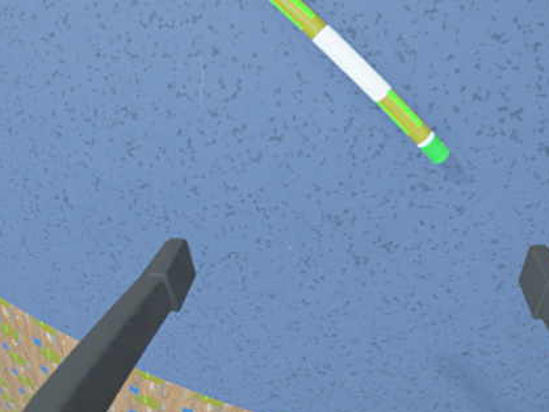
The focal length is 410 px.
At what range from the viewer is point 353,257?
199 millimetres

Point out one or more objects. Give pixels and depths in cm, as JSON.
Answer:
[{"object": "pen", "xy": [350, 62], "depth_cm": 14.3}]

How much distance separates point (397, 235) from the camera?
0.187 meters

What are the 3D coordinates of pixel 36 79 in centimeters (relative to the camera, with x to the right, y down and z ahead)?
(-12.5, -6.4, 18.2)

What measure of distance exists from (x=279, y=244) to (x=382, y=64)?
0.100 meters

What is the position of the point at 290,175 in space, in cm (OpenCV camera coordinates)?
(0.7, -1.4, 18.2)

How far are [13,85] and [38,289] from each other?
154mm

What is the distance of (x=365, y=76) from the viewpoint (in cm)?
14.5

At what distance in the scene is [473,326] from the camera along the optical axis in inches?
8.24

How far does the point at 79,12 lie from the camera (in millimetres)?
160

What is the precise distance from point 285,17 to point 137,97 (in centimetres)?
7.6

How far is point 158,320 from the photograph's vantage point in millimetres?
110

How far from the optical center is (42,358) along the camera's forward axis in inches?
67.80

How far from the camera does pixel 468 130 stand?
0.506ft
